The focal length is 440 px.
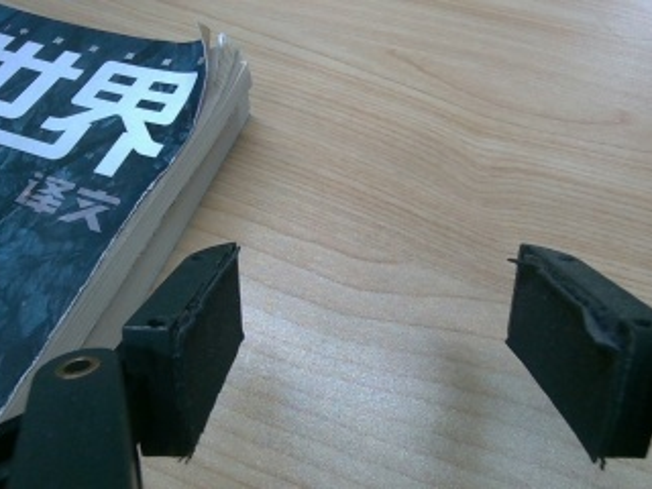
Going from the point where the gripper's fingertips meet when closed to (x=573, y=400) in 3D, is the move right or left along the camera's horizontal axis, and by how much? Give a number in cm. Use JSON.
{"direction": "right", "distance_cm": 2.9}

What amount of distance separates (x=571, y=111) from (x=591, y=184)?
0.117ft

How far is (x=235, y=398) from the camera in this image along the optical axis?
118mm

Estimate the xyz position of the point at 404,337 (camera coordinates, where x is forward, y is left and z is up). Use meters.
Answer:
(0.125, -0.022, -0.026)

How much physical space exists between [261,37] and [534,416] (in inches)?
6.87

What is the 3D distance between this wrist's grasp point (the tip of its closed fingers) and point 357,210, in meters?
0.04

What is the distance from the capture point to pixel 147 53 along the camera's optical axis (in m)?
0.14

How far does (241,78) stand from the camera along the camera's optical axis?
0.14 metres

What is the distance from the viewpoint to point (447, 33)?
7.53 inches

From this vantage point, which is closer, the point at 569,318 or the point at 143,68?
the point at 569,318

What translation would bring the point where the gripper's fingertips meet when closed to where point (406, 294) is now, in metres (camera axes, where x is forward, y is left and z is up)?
(0.019, -0.012, -0.008)

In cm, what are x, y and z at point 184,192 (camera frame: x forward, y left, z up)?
(13.6, 4.3, 1.6)

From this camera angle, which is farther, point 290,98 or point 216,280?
point 290,98

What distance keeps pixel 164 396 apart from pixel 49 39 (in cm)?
14.0

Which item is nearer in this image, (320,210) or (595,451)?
(595,451)

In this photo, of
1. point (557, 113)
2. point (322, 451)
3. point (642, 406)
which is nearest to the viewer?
point (642, 406)

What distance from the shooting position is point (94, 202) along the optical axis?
0.11 m

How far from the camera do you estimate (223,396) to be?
4.64 inches

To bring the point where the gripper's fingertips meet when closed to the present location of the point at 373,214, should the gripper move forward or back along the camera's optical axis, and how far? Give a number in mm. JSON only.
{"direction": "forward", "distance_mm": 33}

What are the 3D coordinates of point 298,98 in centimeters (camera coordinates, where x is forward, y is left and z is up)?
(17.2, 1.0, 5.6)

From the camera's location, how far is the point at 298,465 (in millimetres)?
109

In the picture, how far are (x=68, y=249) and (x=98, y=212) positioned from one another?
0.01 meters

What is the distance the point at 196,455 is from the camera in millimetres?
111

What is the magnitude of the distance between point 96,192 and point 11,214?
2.2 cm

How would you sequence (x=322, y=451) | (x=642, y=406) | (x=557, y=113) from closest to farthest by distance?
(x=642, y=406) → (x=322, y=451) → (x=557, y=113)

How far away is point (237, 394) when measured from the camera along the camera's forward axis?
0.12 metres

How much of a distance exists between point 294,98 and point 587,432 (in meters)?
0.14
